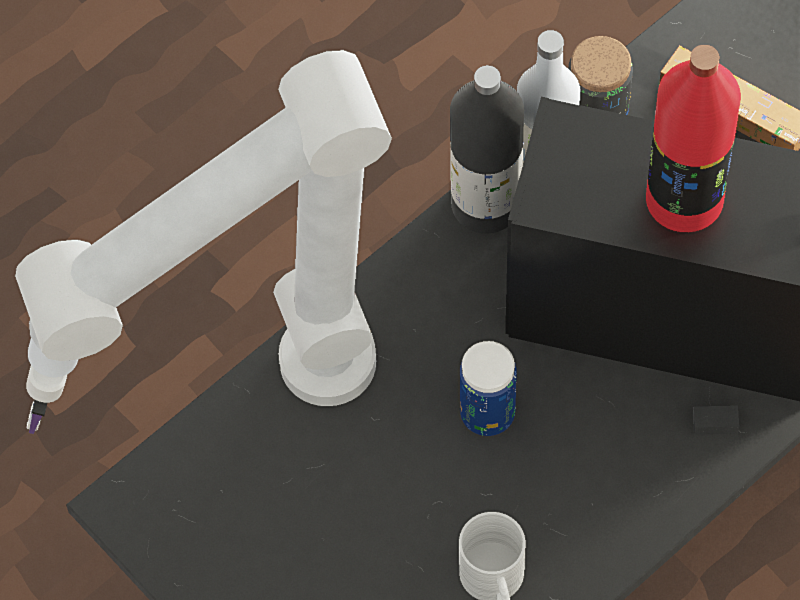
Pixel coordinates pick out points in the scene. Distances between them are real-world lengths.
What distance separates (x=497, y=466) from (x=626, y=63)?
1.709 ft

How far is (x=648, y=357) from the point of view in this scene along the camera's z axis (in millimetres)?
3450

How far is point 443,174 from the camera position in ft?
14.284

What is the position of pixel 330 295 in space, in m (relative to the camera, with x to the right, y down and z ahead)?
(-0.079, -0.005, 3.248)

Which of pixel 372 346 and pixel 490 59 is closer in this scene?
pixel 372 346

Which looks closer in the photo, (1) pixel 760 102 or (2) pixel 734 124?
(2) pixel 734 124

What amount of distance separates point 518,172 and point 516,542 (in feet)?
1.499

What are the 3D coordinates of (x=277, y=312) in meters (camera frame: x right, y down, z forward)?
(-0.183, 0.019, 4.258)

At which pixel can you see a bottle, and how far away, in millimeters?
(485, 151), 3372 millimeters

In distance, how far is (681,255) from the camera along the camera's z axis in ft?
10.513

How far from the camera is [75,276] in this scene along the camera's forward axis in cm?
302.1

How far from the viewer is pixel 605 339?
11.272ft

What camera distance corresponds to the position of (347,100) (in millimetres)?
2917

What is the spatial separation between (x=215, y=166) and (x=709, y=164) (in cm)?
53.6

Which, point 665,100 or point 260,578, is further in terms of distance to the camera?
point 260,578

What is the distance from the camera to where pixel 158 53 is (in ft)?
14.629

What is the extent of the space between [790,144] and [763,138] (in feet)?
0.138

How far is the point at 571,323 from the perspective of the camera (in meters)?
3.420
